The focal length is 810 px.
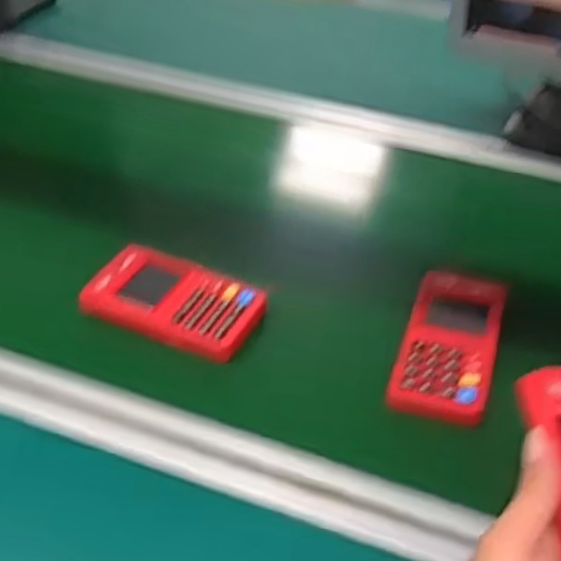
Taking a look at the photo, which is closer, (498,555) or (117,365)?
(498,555)

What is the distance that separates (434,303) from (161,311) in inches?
8.59

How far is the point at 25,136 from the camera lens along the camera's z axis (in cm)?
130.0

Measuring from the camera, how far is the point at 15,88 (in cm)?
122.7

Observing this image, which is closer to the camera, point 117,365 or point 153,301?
point 153,301

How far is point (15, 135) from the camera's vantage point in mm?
1304

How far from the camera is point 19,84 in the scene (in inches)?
47.98

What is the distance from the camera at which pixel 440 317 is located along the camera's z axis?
66.3 centimetres

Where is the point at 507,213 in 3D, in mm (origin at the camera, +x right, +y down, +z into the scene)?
(318, -93, 1115)

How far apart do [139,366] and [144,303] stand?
61.8 centimetres

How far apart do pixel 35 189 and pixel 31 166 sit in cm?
4.4

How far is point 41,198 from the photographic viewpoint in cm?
135.9

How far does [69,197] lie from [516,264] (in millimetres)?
692

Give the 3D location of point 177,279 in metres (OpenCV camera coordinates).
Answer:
(-0.083, -0.002, 0.685)

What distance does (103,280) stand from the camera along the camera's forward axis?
68.7 centimetres

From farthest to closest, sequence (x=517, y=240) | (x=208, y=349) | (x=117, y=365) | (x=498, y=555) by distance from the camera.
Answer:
(x=117, y=365) → (x=517, y=240) → (x=208, y=349) → (x=498, y=555)

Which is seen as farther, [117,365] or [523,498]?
[117,365]

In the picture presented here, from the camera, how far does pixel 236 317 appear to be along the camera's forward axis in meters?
0.660

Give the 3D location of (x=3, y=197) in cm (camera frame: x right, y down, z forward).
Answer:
(-46.7, -14.5, 144.2)

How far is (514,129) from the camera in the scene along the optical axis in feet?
2.789

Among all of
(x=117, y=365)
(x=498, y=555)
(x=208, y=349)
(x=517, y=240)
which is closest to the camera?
(x=498, y=555)
